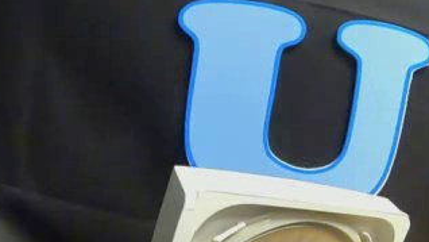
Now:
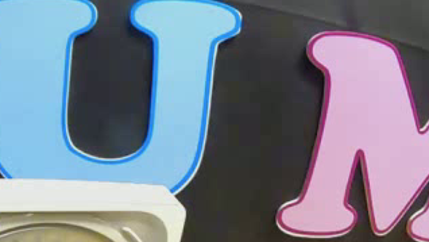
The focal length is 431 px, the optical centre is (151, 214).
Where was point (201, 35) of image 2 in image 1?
[400, 62]
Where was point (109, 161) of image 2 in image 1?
[305, 170]
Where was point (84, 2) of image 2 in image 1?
[293, 15]
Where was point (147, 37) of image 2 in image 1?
[352, 57]
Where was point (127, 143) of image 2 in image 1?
[322, 155]
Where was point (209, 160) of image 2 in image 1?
[392, 178]
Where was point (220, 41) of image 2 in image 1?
[415, 69]
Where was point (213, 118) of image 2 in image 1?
[403, 139]
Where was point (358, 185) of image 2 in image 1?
out of view
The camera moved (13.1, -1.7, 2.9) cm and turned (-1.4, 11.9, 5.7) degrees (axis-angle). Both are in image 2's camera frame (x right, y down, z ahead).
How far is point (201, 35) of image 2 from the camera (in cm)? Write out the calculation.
In image 1: (400, 62)
Lens distortion: too large to triangulate
Estimated depth: about 47.1 cm
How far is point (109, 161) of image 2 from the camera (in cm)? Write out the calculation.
In image 1: (305, 170)
Lens distortion: too large to triangulate
Estimated depth: about 53.3 cm
